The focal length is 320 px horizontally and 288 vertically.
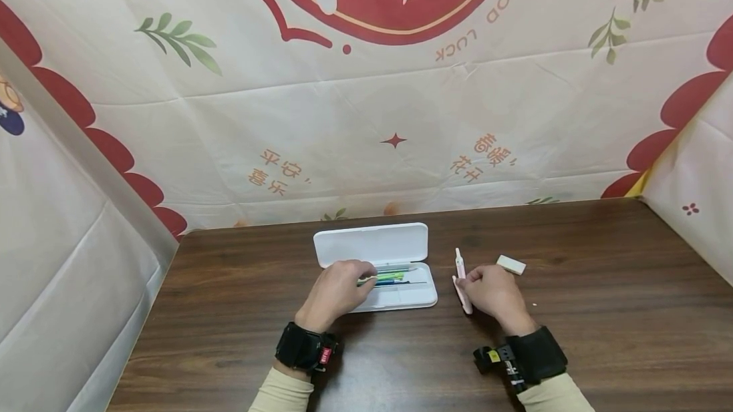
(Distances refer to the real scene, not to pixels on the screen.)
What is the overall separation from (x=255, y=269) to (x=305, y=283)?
11.3 centimetres

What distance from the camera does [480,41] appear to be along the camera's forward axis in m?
0.436

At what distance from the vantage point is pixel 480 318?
52.1cm

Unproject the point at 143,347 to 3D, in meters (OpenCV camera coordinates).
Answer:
(-0.382, 0.271, 0.513)

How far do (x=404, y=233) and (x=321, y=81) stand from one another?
305 mm

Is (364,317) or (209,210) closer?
(364,317)

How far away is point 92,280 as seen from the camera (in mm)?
464

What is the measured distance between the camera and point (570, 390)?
0.369 metres

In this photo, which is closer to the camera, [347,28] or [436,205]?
[347,28]

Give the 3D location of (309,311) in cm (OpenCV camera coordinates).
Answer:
(-7.7, 16.0, 42.5)

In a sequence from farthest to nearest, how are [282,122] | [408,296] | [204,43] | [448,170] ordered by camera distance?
[448,170], [408,296], [282,122], [204,43]

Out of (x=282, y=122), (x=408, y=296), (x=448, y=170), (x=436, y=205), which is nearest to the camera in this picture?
(x=282, y=122)

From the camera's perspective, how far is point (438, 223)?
2.258ft

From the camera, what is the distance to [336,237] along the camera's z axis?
560 mm

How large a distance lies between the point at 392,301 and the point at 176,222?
52.1 cm

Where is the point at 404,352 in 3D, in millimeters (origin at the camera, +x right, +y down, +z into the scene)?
(58, 253, 494)

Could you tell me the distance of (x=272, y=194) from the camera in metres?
0.620

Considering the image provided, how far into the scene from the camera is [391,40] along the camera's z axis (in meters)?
0.419

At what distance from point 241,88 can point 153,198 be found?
0.366m

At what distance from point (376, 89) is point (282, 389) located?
46.3 cm

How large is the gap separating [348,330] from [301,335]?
13.5cm

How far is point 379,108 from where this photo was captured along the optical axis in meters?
0.497
